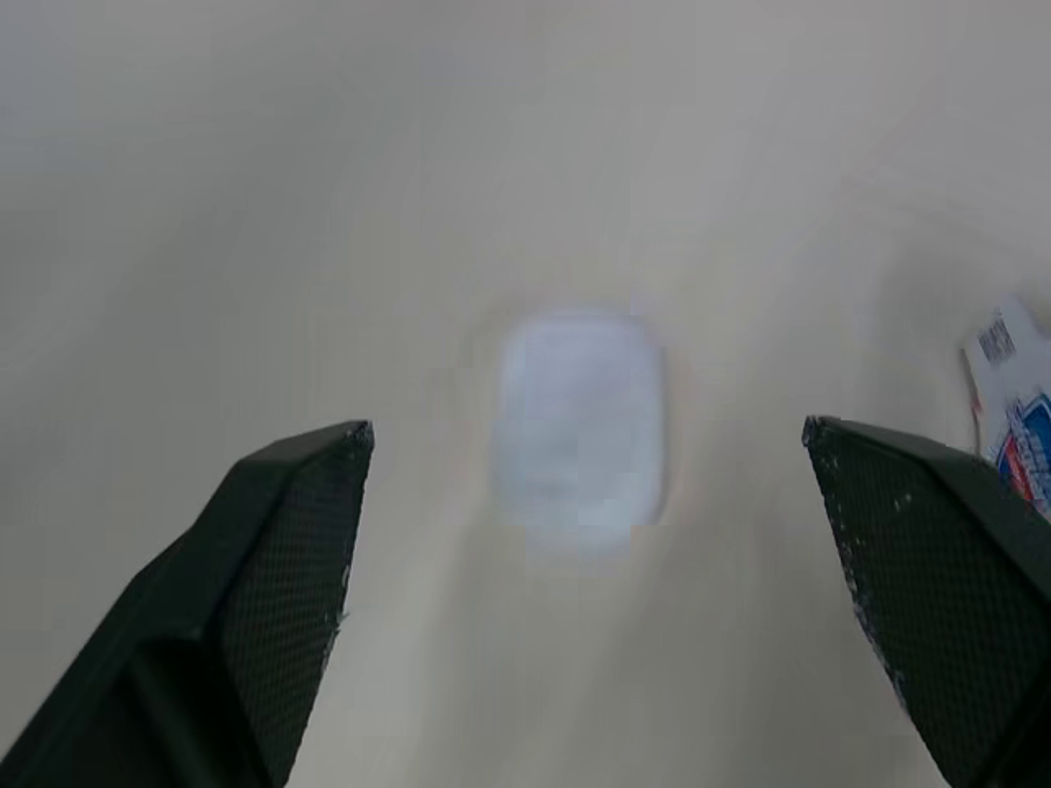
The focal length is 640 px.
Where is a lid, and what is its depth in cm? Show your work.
Location: (582, 421)
Edge pixels: (495, 426), (665, 426)
Size in pixels = 665 - 495 = 170 px
True size ≈ 3.4 cm
Depth = focal length · true size / size in pixels = 640 · 3.4 / 170 = 12.8 cm
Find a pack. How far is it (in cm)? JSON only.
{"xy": [1018, 411], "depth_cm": 12.5}
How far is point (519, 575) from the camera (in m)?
0.12
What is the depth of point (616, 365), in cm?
13.5
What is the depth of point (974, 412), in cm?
12.6
